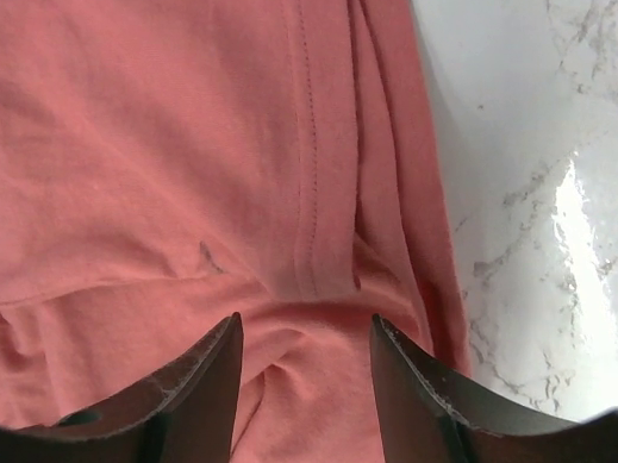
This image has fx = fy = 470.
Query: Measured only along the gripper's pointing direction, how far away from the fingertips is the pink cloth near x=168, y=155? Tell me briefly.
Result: Looks like 0.064m.
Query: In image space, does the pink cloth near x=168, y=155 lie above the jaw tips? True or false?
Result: True.
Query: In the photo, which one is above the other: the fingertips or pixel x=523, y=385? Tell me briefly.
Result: The fingertips appear above pixel x=523, y=385 in the photo.
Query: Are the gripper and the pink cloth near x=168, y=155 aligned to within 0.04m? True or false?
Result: False.
